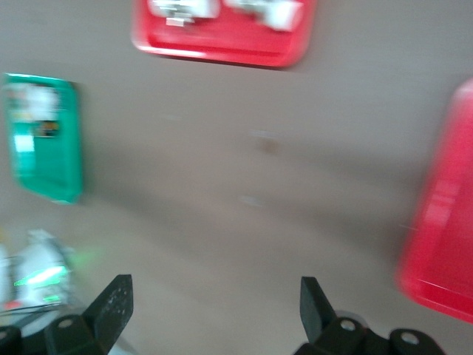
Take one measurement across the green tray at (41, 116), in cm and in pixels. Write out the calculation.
True size ≈ 34.0 cm
Opposite edges: (38, 76), (47, 197)
Size in pixels = √((47 − 38)² + (197 − 76)²) = 121 px
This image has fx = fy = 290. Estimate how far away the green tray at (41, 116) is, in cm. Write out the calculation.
Depth = focal length × true size / size in pixels = 290 × 34.0 / 121 = 81.5 cm
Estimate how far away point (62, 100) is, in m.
0.729
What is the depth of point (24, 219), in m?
1.009
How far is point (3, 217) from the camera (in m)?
1.084
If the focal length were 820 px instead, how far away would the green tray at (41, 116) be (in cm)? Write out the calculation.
Depth = focal length × true size / size in pixels = 820 × 34.0 / 121 = 230.4 cm
